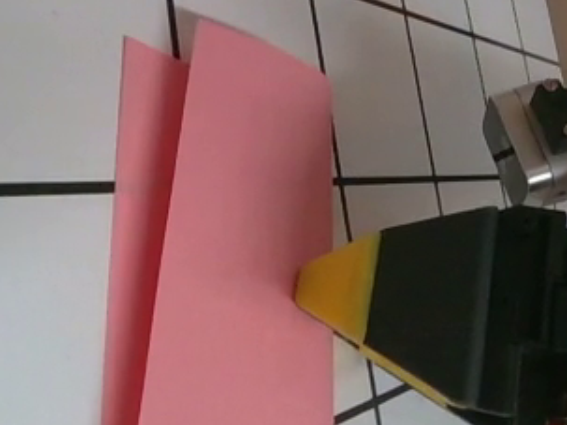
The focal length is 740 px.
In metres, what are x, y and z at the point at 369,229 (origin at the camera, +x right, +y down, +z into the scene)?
(0.041, 0.007, 0.366)

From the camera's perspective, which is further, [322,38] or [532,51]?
[532,51]

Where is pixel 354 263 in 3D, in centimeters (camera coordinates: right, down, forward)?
(2.3, 1.6, 24.5)

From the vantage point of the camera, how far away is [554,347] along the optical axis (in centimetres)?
22.3

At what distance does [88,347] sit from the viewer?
0.739 ft

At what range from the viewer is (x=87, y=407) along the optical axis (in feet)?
0.729

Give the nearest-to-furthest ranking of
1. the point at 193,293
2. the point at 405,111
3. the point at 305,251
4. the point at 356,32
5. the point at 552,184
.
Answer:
the point at 193,293
the point at 552,184
the point at 305,251
the point at 356,32
the point at 405,111

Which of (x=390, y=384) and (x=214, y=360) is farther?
(x=390, y=384)

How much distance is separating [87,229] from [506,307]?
0.129m

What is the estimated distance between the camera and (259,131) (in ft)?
0.932

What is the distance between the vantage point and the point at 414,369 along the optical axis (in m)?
0.226

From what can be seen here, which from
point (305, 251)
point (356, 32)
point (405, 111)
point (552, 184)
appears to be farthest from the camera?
point (405, 111)

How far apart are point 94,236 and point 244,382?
0.080 m

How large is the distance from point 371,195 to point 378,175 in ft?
0.051

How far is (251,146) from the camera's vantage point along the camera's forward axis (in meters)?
0.279

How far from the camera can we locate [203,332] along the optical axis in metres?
0.254

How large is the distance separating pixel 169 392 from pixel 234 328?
3.5 cm

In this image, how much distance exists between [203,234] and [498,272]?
9.6 centimetres

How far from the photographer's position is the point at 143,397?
0.782ft

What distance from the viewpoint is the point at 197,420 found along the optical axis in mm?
253

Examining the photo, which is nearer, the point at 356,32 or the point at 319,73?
the point at 319,73

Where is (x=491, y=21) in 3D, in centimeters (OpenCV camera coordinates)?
(15.5, -14.3, 55.1)

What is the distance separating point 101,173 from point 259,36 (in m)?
0.112
